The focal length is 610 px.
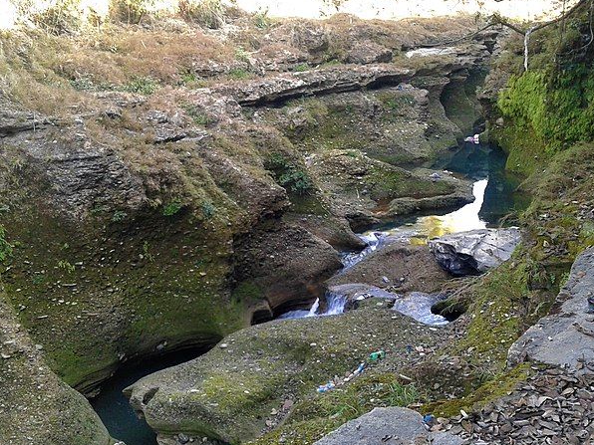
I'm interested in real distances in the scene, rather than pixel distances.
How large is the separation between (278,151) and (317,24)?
16927 mm

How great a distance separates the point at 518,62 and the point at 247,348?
11992 millimetres

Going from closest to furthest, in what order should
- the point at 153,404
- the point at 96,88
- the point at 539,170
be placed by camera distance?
1. the point at 153,404
2. the point at 539,170
3. the point at 96,88

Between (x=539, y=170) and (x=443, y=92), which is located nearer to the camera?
(x=539, y=170)

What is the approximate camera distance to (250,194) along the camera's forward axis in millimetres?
13981

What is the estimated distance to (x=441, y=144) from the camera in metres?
27.5

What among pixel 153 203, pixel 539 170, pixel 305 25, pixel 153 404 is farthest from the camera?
pixel 305 25

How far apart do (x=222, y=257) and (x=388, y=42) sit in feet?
73.3

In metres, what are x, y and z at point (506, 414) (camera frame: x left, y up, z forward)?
(-1.53, -1.40, 4.41)

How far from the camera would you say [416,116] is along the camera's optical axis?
27939 mm

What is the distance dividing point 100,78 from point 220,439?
1527 cm

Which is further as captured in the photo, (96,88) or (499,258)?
(96,88)

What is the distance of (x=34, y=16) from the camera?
21265 millimetres

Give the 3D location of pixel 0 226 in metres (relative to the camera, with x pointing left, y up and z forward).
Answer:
(5.48, -0.08, 11.43)

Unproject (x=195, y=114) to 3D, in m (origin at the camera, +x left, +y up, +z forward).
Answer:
(2.96, 3.15, 18.17)

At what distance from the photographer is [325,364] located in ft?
32.5

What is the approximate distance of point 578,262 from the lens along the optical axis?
6619 millimetres

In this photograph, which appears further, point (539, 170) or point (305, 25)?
point (305, 25)

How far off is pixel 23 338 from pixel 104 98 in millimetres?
9238

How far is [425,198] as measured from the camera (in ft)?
64.9

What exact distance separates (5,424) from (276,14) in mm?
28487

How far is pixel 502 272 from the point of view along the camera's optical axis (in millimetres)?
10489

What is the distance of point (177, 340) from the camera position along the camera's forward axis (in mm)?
12219
